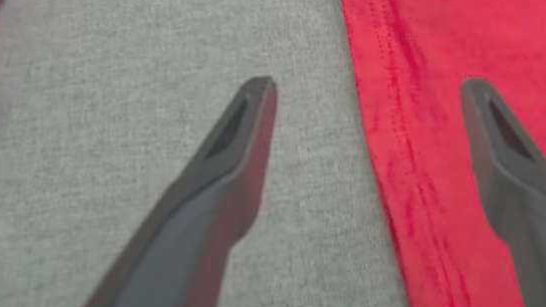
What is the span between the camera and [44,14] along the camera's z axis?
0.768ft

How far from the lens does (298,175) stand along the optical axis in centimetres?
19.3

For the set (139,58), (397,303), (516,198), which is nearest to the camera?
(516,198)

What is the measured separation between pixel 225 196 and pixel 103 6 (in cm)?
17.9

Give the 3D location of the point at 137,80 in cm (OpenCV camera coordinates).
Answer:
(-5.5, -3.1, 21.6)

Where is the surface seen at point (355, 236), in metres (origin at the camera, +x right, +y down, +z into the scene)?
(0.030, 0.030, 0.185)

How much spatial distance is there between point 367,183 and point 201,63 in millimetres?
87

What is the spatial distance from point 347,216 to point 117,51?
0.121 meters

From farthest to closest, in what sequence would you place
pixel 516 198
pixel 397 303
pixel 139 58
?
pixel 139 58
pixel 397 303
pixel 516 198

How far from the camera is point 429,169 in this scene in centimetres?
18.1

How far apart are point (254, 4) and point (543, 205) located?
0.173 metres

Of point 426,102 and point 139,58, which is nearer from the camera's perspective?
point 426,102

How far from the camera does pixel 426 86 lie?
191 millimetres

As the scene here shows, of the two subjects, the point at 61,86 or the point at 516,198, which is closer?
the point at 516,198

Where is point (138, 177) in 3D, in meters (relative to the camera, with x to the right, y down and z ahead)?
(-0.049, 0.008, 0.204)

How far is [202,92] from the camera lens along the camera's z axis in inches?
8.27

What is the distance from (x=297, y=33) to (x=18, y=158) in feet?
0.388

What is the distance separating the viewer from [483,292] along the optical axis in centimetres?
16.7

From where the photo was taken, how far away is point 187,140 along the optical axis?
0.672 feet

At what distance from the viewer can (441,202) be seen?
17.7 cm

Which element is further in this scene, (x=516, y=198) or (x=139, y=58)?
(x=139, y=58)

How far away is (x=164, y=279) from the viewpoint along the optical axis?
0.236 ft

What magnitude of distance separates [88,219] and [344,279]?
0.096m
